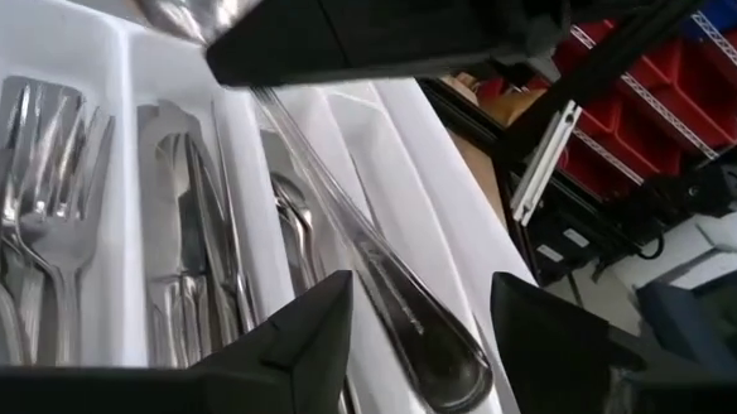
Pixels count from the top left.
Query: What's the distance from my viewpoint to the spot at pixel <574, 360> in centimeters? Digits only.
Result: 6.5
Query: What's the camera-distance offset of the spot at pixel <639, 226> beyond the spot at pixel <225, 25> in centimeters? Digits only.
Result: 46.5
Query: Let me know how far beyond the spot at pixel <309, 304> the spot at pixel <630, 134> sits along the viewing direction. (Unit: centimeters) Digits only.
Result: 199.1
